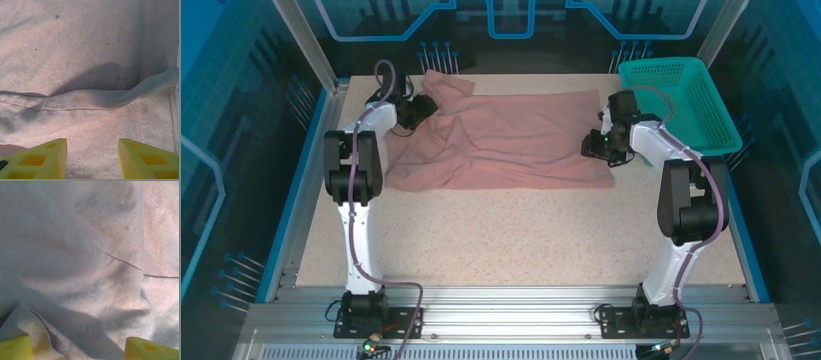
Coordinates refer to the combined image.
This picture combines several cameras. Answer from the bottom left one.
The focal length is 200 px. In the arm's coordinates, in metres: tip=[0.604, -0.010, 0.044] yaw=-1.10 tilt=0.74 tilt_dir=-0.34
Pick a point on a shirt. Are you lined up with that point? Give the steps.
Shirt: at (66, 255)
Going straight down, the gripper lands at: (62, 338)
Gap right in the picture: about 0.008 m
Gap up in the picture: about 0.046 m
Picture right, in the arm's axes = (cos(yaw), sin(yaw)) = (cos(-1.10), sin(-1.10)) = (0.454, -0.891)
Picture up, in the arm's axes = (-sin(yaw), cos(yaw)) = (0.891, 0.454)
Move = gap right * picture right + gap up * picture up = 0.008 * (0.454, -0.891) + 0.046 * (0.891, 0.454) = (0.045, 0.014) m
Target = tip + move = (0.604, -0.010) + (0.045, 0.014) = (0.649, 0.004) m
Length of the move = sqrt(0.045^2 + 0.014^2) = 0.047 m
Lined up (within 0.02 m)? 0.047 >= 0.02, so no
